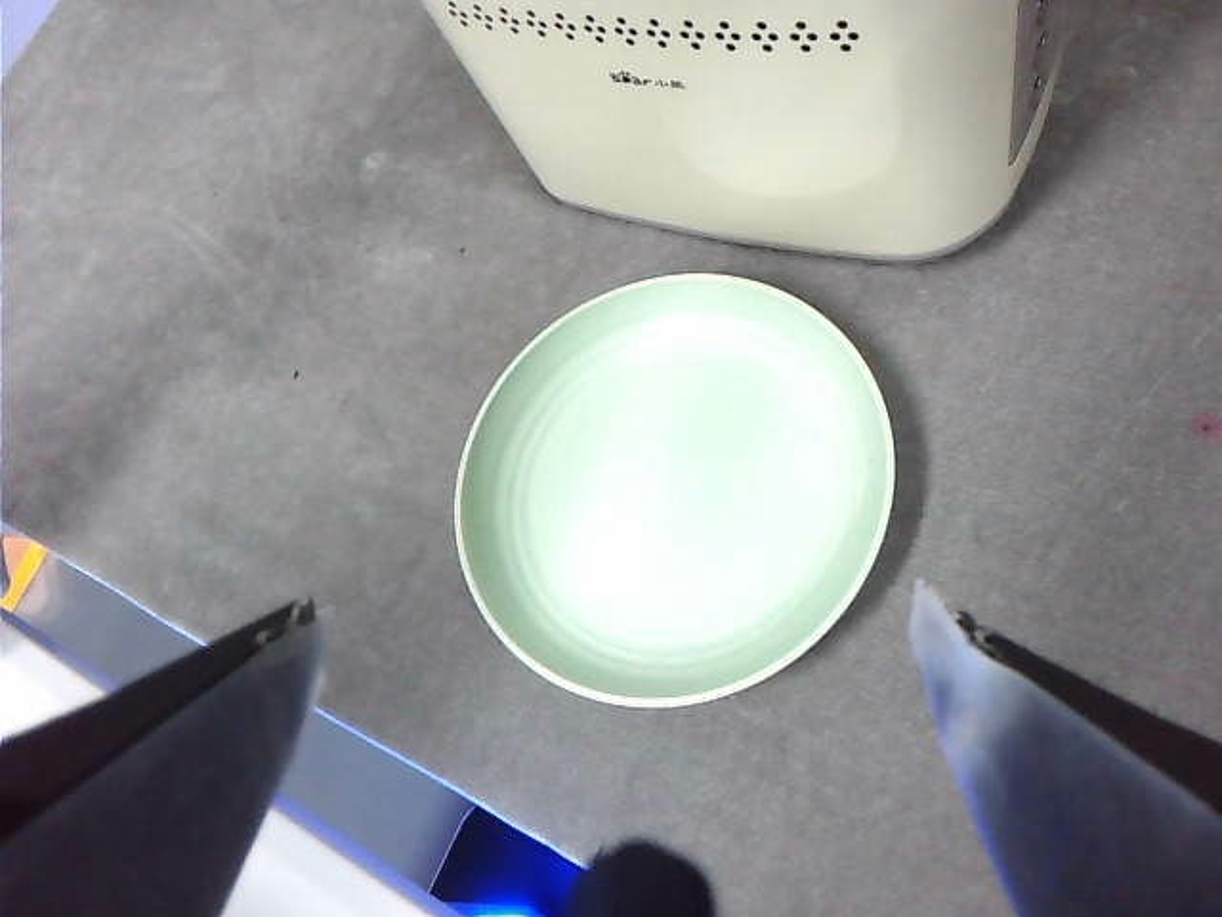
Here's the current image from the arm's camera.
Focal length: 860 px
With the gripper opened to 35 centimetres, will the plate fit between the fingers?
yes
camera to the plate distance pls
39.8 centimetres
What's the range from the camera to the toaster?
32.3 centimetres
